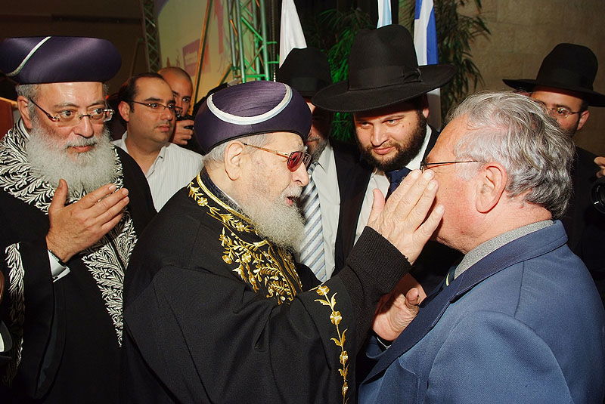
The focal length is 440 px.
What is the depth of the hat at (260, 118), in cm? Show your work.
Opposite edges: (194, 126), (311, 111)
True size: about 24.3 cm
Apparent size = sqrt((311 - 194)^2 + (126 - 111)^2) = 118 px
Distance = focal length * true size / apparent size = 440 * 24.3 / 118 = 90.6 cm
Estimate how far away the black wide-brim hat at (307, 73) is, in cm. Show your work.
Opposite edges: (286, 57), (330, 84)
True size: about 17.0 cm
Apparent size = sqrt((330 - 286)^2 + (84 - 57)^2) = 52 px
Distance = focal length * true size / apparent size = 440 * 17.0 / 52 = 143.8 cm
